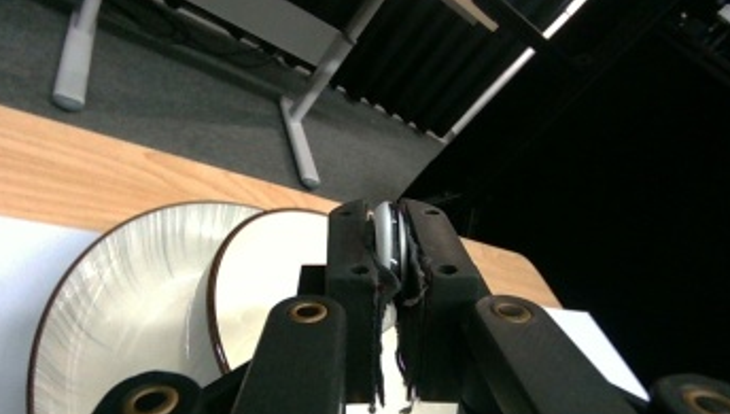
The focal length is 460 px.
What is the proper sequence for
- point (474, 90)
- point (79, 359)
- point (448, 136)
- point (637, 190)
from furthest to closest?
1. point (448, 136)
2. point (474, 90)
3. point (637, 190)
4. point (79, 359)

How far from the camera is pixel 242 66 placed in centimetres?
190.7

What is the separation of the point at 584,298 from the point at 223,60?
60.46 inches

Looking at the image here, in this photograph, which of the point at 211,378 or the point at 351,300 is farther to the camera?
the point at 211,378

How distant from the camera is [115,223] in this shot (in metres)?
0.239

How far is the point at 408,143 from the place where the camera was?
8.146 feet

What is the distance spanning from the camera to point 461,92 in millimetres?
2602

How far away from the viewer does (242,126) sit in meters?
1.594

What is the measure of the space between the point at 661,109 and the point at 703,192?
9.56 inches

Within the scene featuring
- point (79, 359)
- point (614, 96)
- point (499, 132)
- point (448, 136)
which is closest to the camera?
point (79, 359)

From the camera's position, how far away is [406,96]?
2514 mm

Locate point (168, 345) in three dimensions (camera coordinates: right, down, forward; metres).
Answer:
(-0.079, 0.056, 0.179)

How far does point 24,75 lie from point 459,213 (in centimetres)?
126.4

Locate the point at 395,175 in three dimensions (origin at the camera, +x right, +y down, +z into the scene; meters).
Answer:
(0.135, -0.141, 2.098)

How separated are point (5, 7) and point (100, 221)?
144.8cm

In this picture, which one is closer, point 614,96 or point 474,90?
point 614,96

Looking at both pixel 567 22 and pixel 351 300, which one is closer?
pixel 351 300

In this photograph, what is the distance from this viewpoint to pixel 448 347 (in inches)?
3.28

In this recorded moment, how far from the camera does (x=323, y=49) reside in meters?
1.672

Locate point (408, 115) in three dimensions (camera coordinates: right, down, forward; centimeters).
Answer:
(23.9, -50.7, 261.6)

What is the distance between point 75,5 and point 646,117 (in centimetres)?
171.5

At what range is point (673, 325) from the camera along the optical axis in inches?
39.83

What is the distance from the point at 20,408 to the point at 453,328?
0.484 ft
